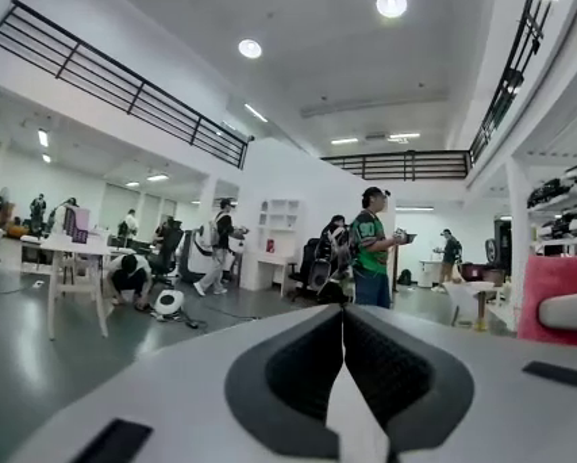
Q: Now find how far the spot at (437, 76) is from the spot at (487, 192). Report lengths in m.
A: Around 3.25 m.
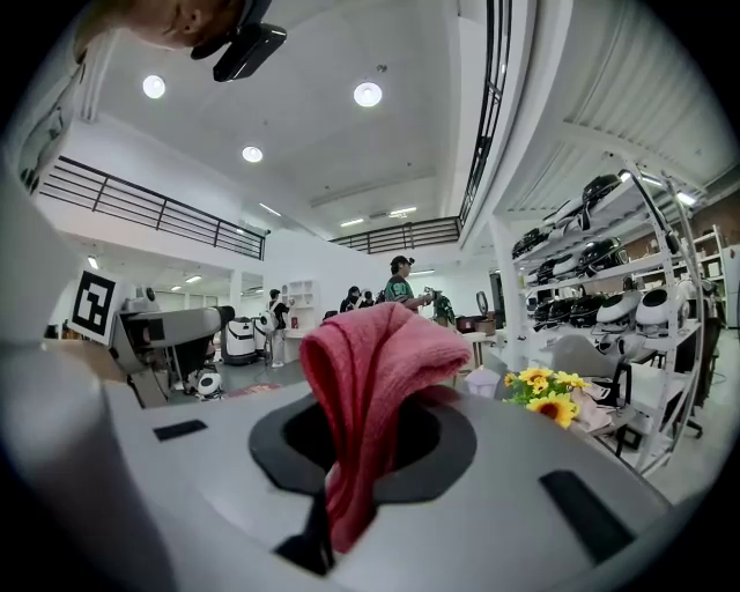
Q: Now find how far the spot at (272, 164) is from the spot at (428, 271). Report lengths in m.
A: Around 5.61 m.
